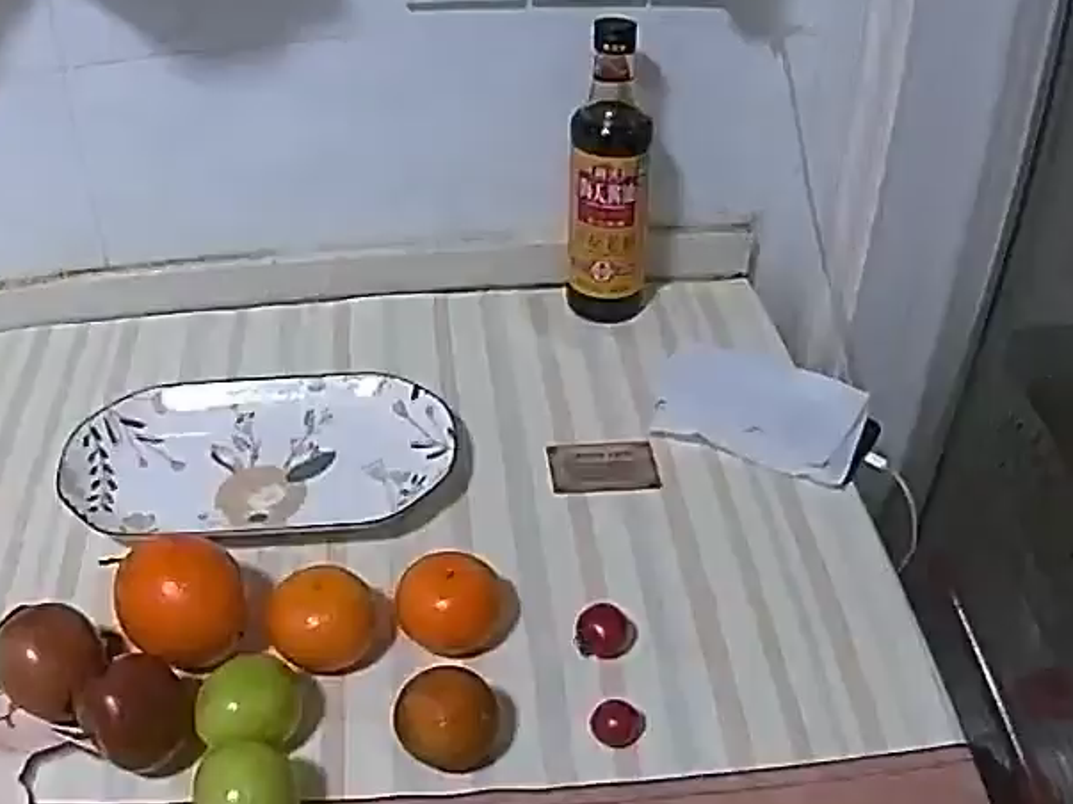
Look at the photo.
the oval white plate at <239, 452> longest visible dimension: 281 millimeters.
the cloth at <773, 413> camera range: 761 millimeters.
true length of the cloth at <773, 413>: 155 millimeters.
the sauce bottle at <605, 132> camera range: 771 millimeters.
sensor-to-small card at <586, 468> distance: 760 millimeters.
